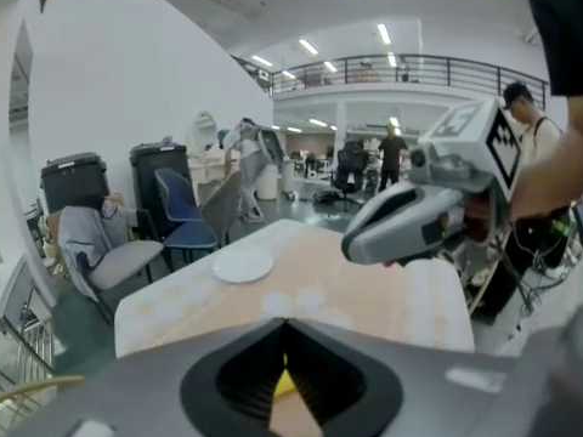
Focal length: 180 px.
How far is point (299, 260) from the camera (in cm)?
49.5
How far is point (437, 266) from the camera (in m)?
0.438
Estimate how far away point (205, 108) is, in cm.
287.1
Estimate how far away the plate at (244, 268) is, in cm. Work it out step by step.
Real size ≈ 15.8 cm
Edge pixels: (211, 265), (272, 265)
Size in the image = 272 - 211 = 61 px
Distance = focal length × real size / size in the image = 180 × 15.8 / 61 = 46.6 cm
